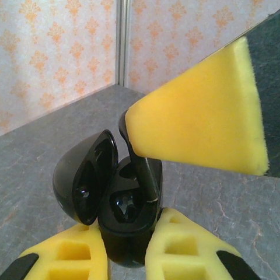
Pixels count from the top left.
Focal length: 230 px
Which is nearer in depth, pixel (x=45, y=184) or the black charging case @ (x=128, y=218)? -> The black charging case @ (x=128, y=218).
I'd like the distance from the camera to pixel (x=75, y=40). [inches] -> Approx. 27.5 inches.
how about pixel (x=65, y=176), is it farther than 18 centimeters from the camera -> No.
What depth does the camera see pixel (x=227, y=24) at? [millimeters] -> Approx. 653 millimeters.
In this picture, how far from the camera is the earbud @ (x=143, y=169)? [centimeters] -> Approx. 8.4 centimeters.
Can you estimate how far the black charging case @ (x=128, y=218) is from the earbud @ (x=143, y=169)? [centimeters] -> Approx. 1.8 centimeters.
